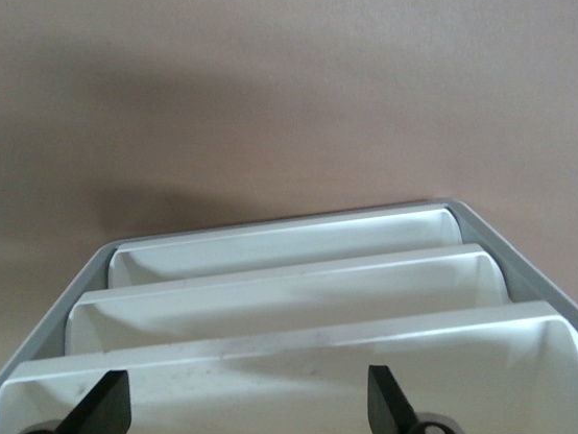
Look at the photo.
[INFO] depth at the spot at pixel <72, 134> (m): 0.281
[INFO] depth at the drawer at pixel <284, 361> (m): 0.175
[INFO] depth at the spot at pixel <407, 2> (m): 0.256
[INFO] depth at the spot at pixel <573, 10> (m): 0.263
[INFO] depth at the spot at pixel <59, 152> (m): 0.287
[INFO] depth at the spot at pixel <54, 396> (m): 0.181
